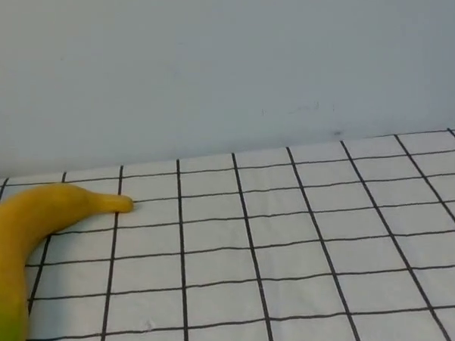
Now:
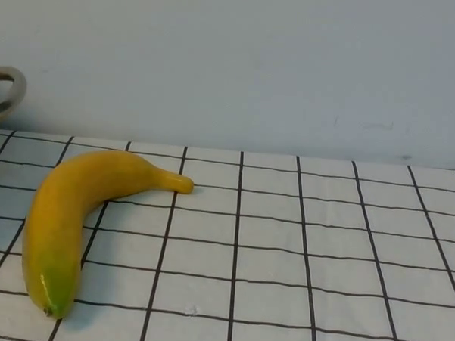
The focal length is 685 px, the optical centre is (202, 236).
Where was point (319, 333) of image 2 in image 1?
[274, 322]
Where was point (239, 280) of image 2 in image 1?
[189, 286]
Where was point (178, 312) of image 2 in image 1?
[133, 331]
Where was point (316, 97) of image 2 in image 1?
[237, 92]
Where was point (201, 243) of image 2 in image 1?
[147, 258]
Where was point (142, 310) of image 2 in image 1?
[97, 336]
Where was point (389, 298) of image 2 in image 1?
[337, 274]
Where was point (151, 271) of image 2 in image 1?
[102, 295]
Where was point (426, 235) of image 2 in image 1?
[366, 205]
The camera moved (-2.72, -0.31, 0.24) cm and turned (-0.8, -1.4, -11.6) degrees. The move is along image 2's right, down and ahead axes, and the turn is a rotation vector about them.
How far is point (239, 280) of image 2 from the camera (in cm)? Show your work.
In image 1: (189, 286)
Lens distortion: small
Without the rotation = (189, 286) rotated by (0.8, 1.4, 11.6) degrees = (197, 275)
Shift in x = 197 - 239 = -42 px
Pixels from centre = 197 - 202 = -5 px
Depth = (focal length * move right - pixels from centre * move ahead) / shift = (685 * (-2.72) - (-5) * 0.24) / (-42) = (-1863.2 - (-1.2)) / (-42) = -1862 / (-42) = 44.3 cm
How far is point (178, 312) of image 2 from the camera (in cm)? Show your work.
In image 1: (133, 331)
Lens distortion: small
Without the rotation = (133, 331) rotated by (0.8, 1.4, 11.6) degrees = (133, 307)
Shift in x = 133 - 178 = -45 px
Pixels from centre = 133 - 202 = -69 px
Depth = (focal length * move right - pixels from centre * move ahead) / shift = (685 * (-2.72) - (-69) * 0.24) / (-45) = (-1863.2 - (-16.56)) / (-45) = -1846.64 / (-45) = 41.0 cm
